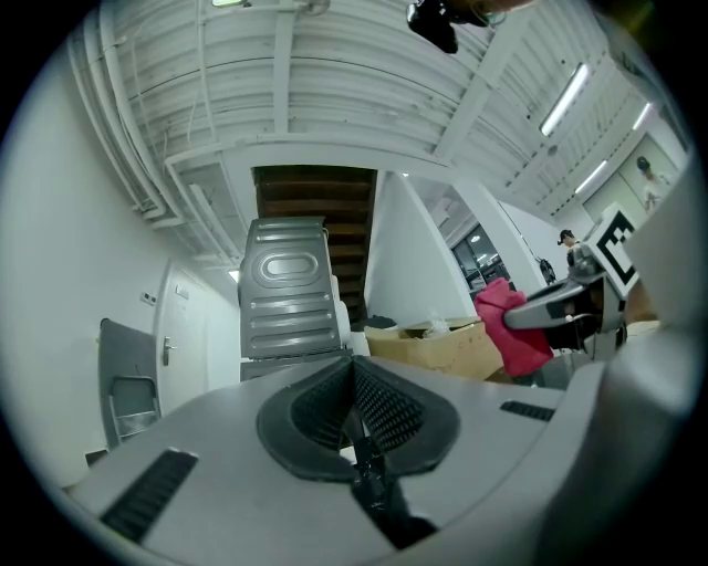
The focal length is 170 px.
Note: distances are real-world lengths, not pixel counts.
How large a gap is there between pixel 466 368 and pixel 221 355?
337.0 centimetres

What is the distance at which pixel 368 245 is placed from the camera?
6.673 ft

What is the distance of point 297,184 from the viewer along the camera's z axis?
58.39 inches

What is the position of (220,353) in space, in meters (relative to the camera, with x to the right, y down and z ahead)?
(-2.244, 1.304, 2.298)

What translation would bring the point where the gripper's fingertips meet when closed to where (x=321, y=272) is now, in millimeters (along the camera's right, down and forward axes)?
(-172, -82, 793)

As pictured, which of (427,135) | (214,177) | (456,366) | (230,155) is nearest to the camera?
(456,366)

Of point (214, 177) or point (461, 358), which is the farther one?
point (214, 177)

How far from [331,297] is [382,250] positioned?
1.31 metres

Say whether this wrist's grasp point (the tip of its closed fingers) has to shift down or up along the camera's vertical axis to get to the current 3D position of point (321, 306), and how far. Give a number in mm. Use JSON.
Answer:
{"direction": "down", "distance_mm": 93}

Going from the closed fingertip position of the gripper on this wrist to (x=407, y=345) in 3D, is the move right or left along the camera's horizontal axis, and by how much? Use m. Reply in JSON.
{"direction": "right", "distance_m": 0.214}

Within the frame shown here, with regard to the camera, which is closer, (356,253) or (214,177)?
(214,177)

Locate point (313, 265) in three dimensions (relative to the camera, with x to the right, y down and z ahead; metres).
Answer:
(-0.208, -0.066, 0.907)

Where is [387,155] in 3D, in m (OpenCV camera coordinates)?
(0.342, -1.153, 1.347)

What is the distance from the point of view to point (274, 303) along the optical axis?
770mm

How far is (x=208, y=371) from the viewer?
189.6 centimetres

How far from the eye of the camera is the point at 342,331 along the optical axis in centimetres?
81.6

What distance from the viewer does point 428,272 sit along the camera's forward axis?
1.26 m

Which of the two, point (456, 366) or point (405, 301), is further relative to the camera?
point (405, 301)

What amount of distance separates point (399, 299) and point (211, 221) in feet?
7.34

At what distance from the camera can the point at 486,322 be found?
19.0cm

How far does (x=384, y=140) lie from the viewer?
4.484 ft

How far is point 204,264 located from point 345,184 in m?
2.41

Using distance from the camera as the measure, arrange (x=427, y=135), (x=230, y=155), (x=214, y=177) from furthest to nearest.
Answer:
(x=427, y=135) > (x=214, y=177) > (x=230, y=155)

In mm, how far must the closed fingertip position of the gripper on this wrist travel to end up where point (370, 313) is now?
2565

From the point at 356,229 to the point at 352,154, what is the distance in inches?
32.94

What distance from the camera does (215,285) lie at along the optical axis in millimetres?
2576

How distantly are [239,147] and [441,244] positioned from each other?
1766mm
